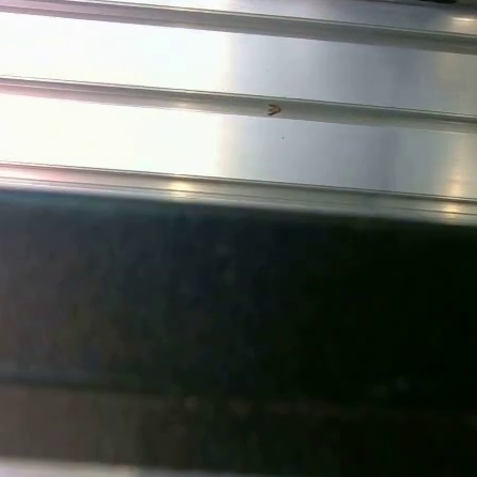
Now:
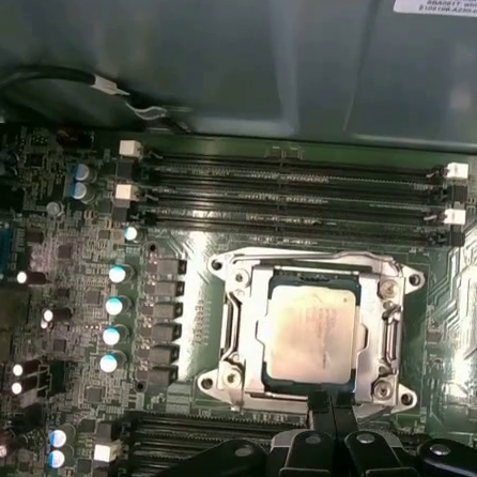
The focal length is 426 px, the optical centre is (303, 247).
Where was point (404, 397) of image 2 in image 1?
out of view
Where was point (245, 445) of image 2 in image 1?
on the gripper
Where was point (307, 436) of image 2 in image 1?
on the gripper
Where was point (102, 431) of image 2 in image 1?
out of view
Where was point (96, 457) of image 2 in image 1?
out of view
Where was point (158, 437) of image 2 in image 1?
out of view
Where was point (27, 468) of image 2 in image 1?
out of view
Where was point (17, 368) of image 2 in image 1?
out of view
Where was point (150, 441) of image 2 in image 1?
out of view
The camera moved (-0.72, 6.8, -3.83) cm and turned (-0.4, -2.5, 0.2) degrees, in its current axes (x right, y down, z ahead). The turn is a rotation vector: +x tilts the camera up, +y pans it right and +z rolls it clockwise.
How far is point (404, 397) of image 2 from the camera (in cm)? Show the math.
In image 1: out of view, so can't triangulate
Depth ≈ 19.9 cm
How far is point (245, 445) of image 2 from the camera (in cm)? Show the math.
In image 1: it moves with the camera, so can't triangulate
Depth ≈ 10.7 cm
